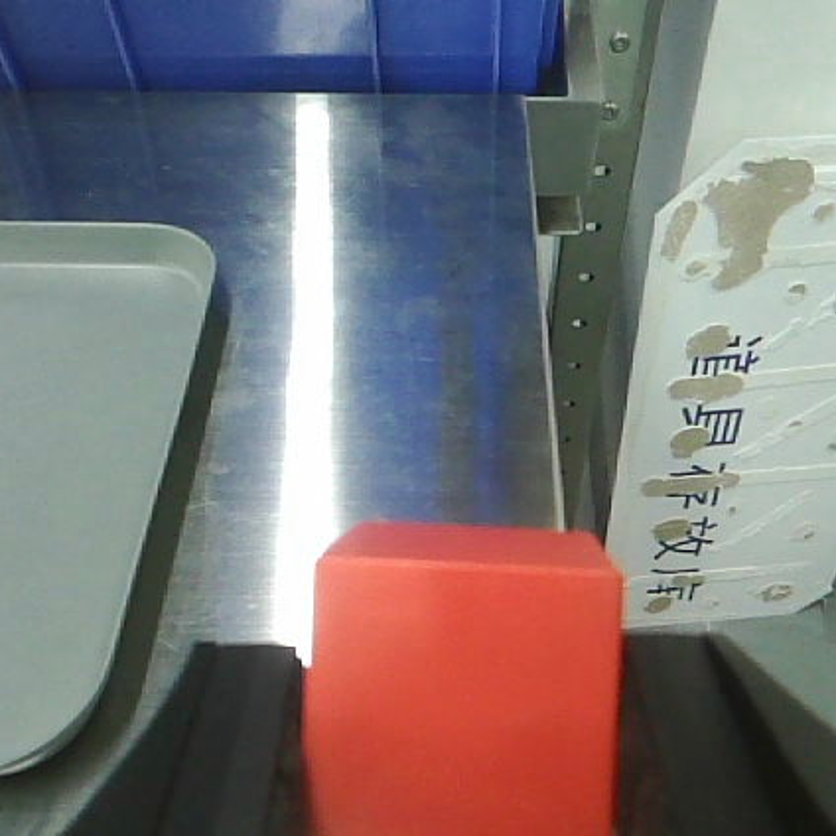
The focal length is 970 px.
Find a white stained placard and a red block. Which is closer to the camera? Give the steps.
White stained placard: at (815, 267), depth ≈ 85.8 cm
Red block: at (464, 679), depth ≈ 10.3 cm
Compare the depths: 10.3 < 85.8
Answer: red block
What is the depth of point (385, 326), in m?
0.41
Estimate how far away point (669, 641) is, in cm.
11.2
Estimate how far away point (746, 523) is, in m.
1.10
